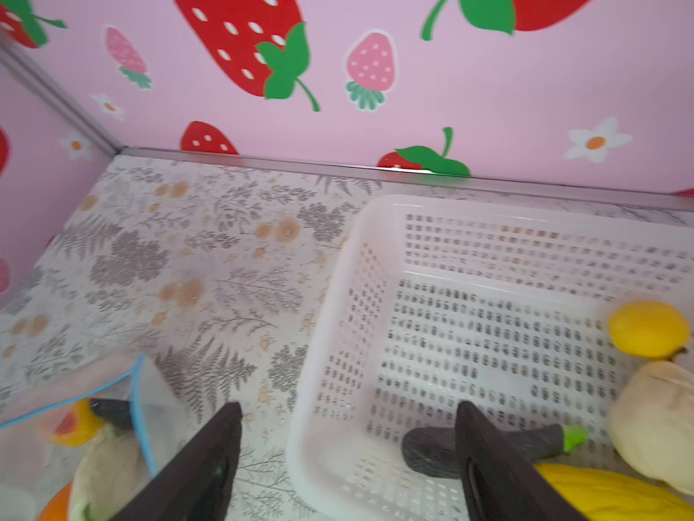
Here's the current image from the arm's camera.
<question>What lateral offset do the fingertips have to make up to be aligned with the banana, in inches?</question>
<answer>right: 8.0</answer>
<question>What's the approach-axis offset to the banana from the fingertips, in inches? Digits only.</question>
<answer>2.3</answer>
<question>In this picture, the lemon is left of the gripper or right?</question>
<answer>right</answer>
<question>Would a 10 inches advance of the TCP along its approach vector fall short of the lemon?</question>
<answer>no</answer>
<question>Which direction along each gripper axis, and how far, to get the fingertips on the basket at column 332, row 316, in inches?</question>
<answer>left: 0.5 / down: 3.3 / forward: 6.2</answer>
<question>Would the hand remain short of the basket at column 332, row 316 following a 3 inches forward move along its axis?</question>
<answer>yes</answer>
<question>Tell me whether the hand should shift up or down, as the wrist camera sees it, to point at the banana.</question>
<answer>down</answer>
